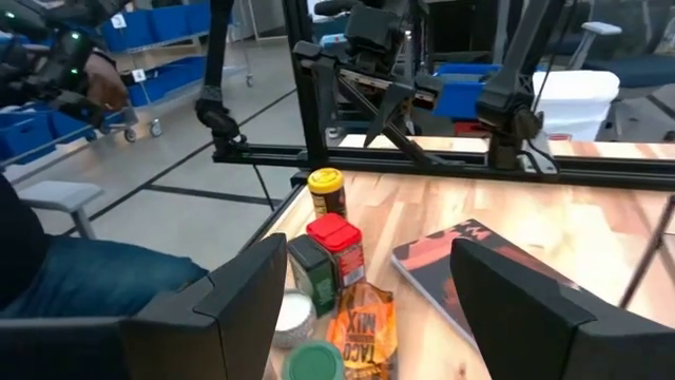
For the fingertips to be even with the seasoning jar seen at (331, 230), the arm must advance 10.6 inches.
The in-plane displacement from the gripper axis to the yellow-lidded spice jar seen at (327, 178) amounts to 1.1 inches left and 3.6 inches down.
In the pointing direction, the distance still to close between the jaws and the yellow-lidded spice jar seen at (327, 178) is 13.5 inches.
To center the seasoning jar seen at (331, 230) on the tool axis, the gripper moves 0.8 inches left and 5.2 inches down.
